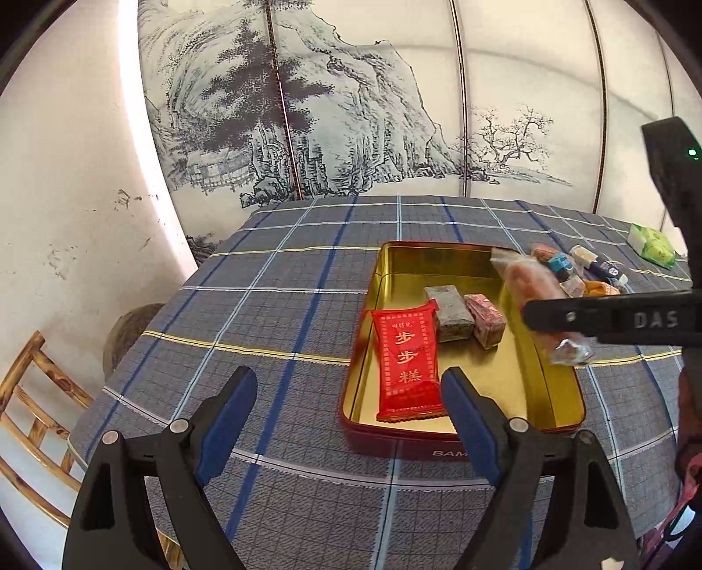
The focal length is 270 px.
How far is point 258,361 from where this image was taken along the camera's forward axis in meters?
0.26

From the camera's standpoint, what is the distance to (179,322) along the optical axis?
328mm

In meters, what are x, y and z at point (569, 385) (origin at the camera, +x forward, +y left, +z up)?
(0.149, -0.171, -0.068)

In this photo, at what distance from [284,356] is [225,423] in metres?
0.19

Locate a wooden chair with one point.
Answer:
[42, 414]

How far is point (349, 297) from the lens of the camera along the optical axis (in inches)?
13.02

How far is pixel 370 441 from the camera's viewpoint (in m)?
0.16

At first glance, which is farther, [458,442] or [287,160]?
[287,160]

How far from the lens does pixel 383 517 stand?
0.14m

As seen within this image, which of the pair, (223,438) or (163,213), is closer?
(223,438)

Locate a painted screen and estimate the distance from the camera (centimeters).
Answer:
(351, 109), 60.0 centimeters

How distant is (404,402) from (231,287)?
30.2 cm

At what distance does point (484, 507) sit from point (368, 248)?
0.38 metres

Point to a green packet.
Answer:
(653, 245)

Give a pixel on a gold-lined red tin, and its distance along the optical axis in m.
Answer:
(420, 262), 0.338 m

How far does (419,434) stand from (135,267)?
1019 millimetres

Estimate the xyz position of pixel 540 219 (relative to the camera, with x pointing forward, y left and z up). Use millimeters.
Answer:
(471, -426, 174)

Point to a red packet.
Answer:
[405, 359]

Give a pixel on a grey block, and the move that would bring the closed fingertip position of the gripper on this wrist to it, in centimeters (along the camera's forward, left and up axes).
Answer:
(452, 311), offset (11.9, -10.0, 2.2)

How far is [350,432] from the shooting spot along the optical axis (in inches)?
6.04

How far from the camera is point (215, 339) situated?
0.29 metres

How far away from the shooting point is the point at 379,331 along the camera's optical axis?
24.6 centimetres

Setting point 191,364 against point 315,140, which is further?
point 315,140
